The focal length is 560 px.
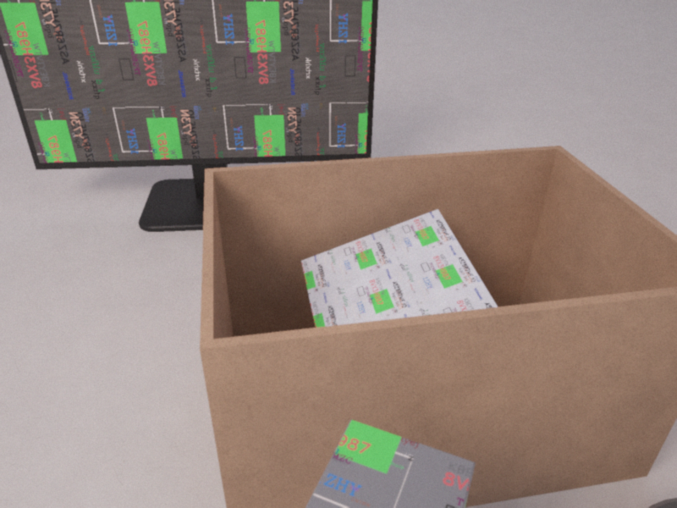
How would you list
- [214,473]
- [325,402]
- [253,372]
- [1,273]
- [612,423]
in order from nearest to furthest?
[253,372] → [325,402] → [612,423] → [214,473] → [1,273]

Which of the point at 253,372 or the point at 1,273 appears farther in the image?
the point at 1,273

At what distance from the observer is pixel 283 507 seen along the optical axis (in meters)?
0.445

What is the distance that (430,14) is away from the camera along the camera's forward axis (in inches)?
91.68

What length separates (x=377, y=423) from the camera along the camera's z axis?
410 mm

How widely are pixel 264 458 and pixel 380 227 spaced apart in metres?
0.294

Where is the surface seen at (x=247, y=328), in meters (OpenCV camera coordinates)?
(-0.107, 0.087, 0.664)

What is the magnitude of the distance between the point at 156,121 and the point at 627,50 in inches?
65.57

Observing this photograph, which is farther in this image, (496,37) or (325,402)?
(496,37)

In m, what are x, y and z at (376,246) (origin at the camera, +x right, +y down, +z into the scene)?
(0.039, -0.007, 0.576)

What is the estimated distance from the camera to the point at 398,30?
6.832ft

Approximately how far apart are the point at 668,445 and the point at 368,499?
16.56 inches

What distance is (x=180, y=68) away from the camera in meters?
0.818

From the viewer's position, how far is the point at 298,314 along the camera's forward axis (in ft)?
2.187

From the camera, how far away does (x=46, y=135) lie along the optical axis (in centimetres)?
85.3

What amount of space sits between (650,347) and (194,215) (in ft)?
2.227

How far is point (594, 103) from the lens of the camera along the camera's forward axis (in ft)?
4.625
